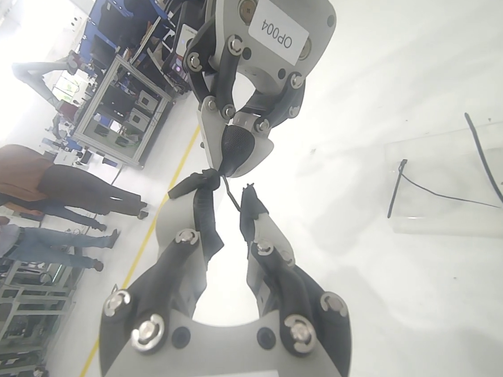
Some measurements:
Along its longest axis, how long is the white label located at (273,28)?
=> Roughly 35 mm.
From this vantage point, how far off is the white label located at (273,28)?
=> I'd estimate 112 mm.
